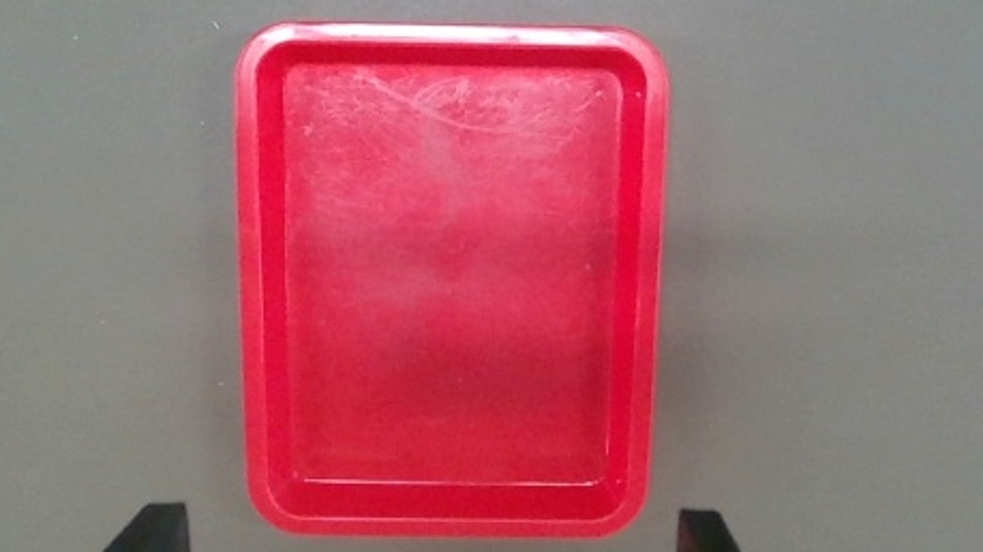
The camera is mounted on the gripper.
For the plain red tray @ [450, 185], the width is 10.4 in.
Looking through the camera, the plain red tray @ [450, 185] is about 21.3 in away.
